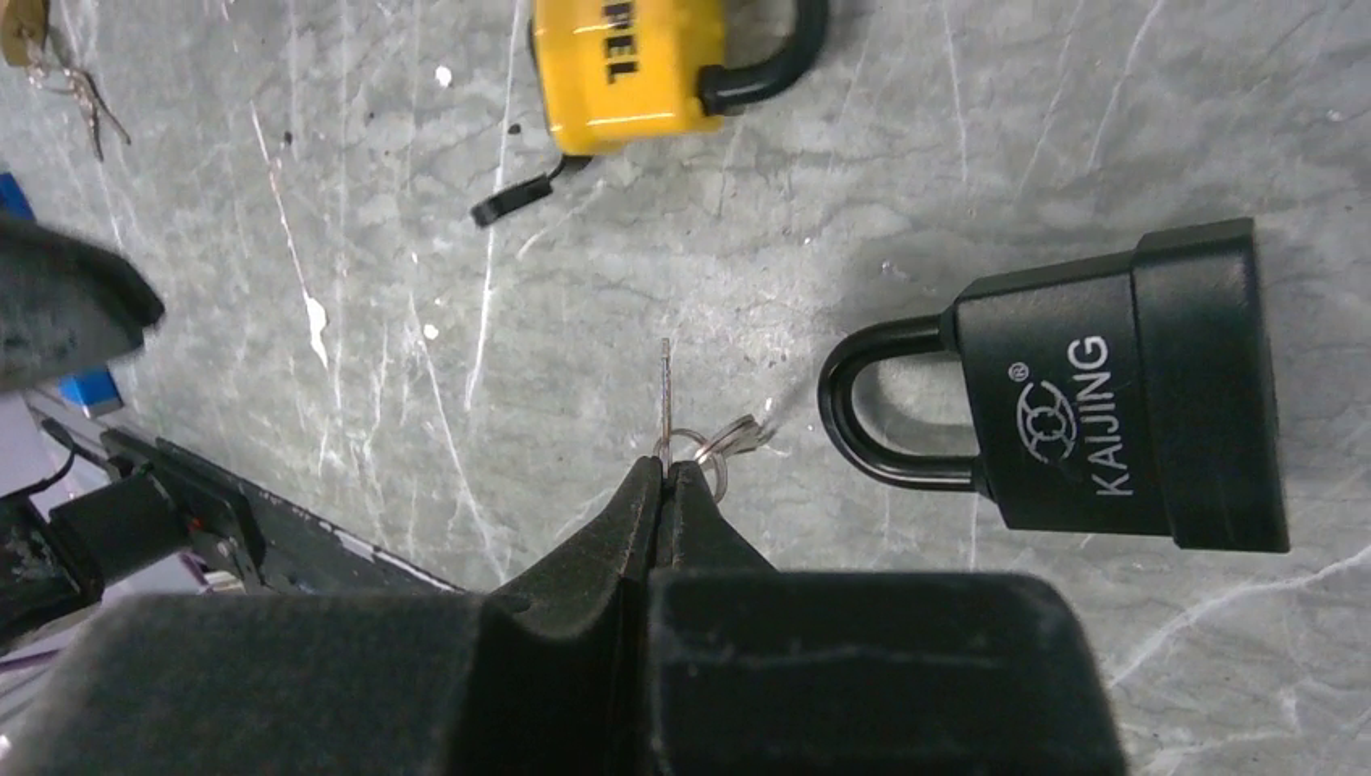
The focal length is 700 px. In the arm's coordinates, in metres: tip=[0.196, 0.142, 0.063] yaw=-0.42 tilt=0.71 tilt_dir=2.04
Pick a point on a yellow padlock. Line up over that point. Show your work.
Yellow padlock: at (641, 81)
Spot straight below the gripper: (789, 382)
Gap right in the image ≈ -0.025 m
Gap up in the image ≈ 0.075 m
Image right, in the arm's axes = (cos(yaw), sin(yaw)) = (cos(-0.42), sin(-0.42)) = (0.913, -0.408)
Image up, in the arm's axes = (-sin(yaw), cos(yaw)) = (0.408, 0.913)
Move = gap right * image right + gap up * image up = -0.025 * (0.913, -0.408) + 0.075 * (0.408, 0.913) = (0.008, 0.079) m
New position = tip + move = (0.196, 0.142) + (0.008, 0.079) = (0.204, 0.221) m
Length of the move = sqrt(0.008^2 + 0.079^2) = 0.079 m
Already lined up (within 0.02 m)? 0.079 >= 0.02, so no
